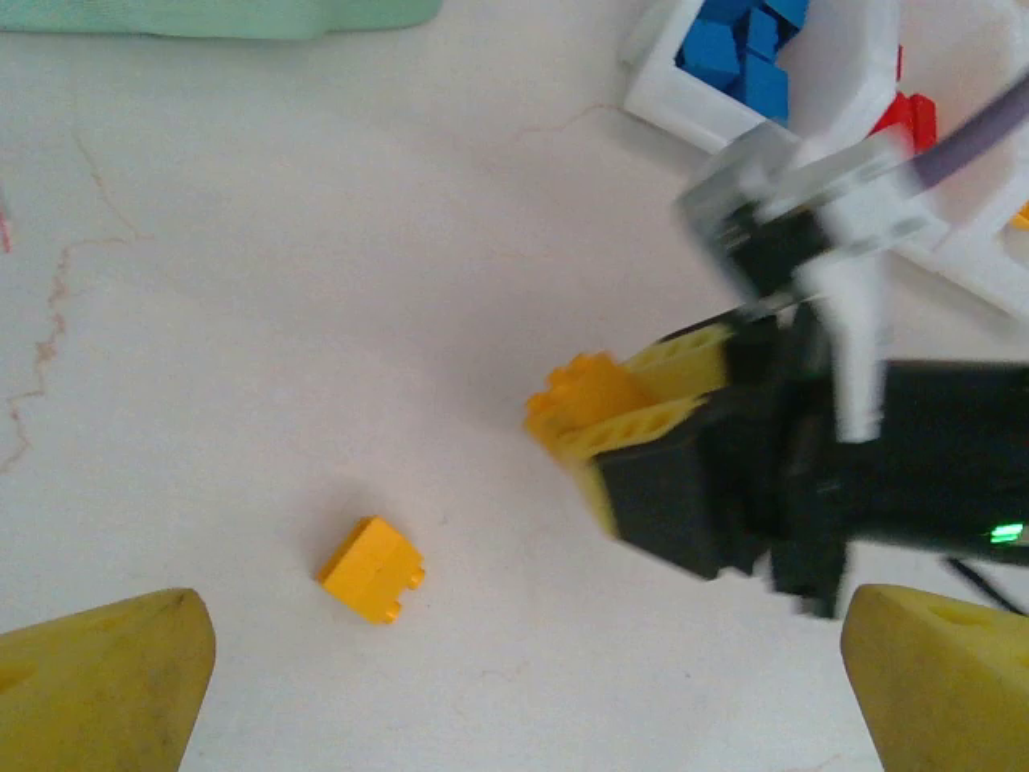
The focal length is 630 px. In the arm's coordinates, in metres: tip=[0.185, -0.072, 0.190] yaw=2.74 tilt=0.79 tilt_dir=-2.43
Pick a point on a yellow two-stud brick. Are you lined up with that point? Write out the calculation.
Yellow two-stud brick: at (582, 394)
Going straight down, the gripper lands at: (354, 576)
Error right in the image: about 0.071 m
Error up in the image: about 0.064 m
Image right, in the arm's axes = (cos(yaw), sin(yaw)) = (cos(2.74), sin(2.74)) = (-0.920, 0.391)
Image up, in the arm's axes = (-sin(yaw), cos(yaw)) = (-0.391, -0.920)
Move = error right * image right + error up * image up = 0.071 * (-0.920, 0.391) + 0.064 * (-0.391, -0.920) = (-0.090, -0.031) m
Goal = tip + move = (0.185, -0.072) + (-0.090, -0.031) = (0.095, -0.103) m
Length of the move = sqrt((-0.090)^2 + (-0.031)^2) = 0.095 m
Lined up (within 0.02 m)? 0.095 >= 0.02, so no
